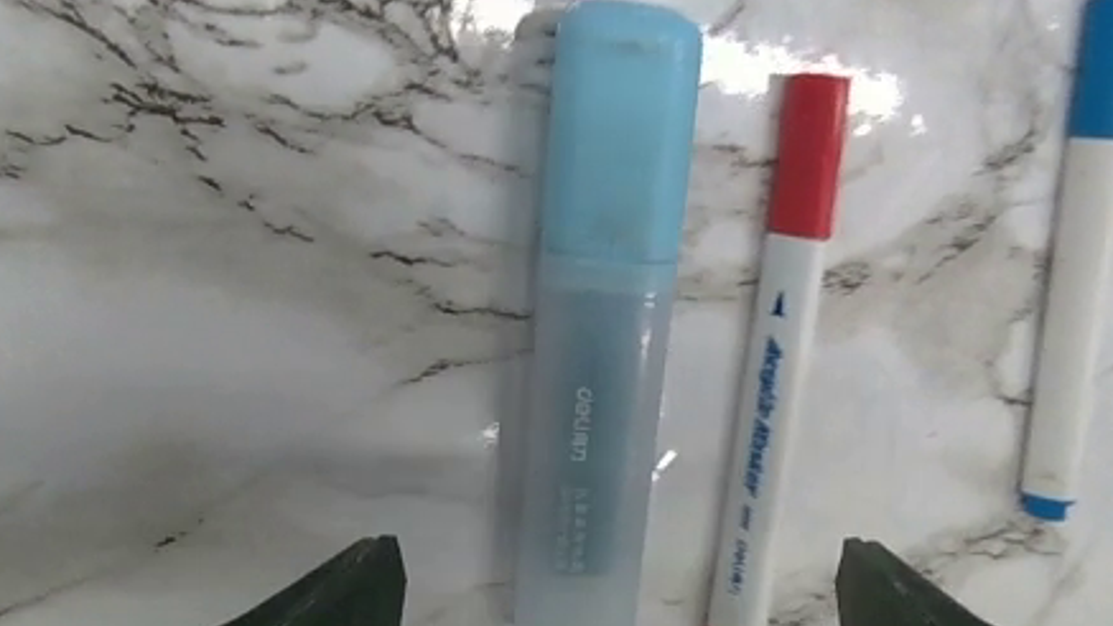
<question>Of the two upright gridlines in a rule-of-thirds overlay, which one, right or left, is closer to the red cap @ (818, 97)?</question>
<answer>right</answer>
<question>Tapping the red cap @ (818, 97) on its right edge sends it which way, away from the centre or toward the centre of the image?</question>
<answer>toward the centre</answer>
